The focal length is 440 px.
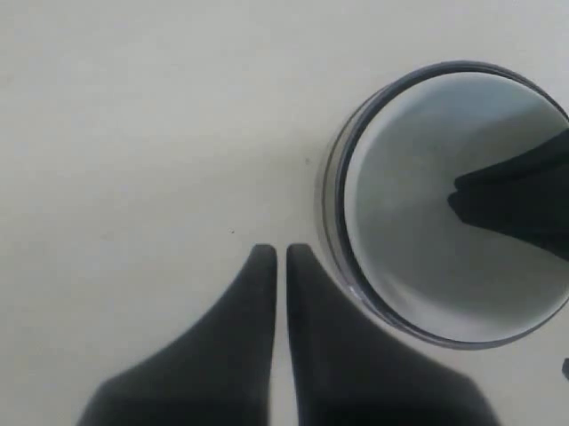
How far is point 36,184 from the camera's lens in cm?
25.9

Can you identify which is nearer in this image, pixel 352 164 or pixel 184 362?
pixel 184 362

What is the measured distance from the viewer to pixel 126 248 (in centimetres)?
26.4

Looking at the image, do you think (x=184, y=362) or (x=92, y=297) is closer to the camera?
(x=184, y=362)

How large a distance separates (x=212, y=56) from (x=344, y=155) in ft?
0.41

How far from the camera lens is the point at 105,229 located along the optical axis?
263 mm

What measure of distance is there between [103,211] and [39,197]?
3.6 cm

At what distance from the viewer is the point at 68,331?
253 mm

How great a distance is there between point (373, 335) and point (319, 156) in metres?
0.22

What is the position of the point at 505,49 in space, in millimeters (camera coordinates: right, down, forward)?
(164, -106, 325)

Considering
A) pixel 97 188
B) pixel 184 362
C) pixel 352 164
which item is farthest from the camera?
pixel 97 188

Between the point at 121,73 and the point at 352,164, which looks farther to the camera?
the point at 121,73

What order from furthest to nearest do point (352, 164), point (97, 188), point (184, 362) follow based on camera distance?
point (97, 188) → point (352, 164) → point (184, 362)

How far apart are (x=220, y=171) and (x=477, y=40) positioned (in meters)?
0.21

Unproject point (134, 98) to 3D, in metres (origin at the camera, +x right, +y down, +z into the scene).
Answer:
(-0.092, -0.059, 0.274)

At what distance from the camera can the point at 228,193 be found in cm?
27.8

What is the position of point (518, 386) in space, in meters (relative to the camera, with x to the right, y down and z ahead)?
(0.160, 0.131, 0.300)

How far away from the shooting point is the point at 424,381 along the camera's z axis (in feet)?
0.21

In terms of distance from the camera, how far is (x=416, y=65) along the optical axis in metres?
0.31

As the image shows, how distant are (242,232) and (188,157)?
0.06 meters

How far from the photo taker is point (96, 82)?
27.1cm

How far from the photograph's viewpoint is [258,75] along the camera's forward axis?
11.41 inches

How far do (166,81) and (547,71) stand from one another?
27.8cm
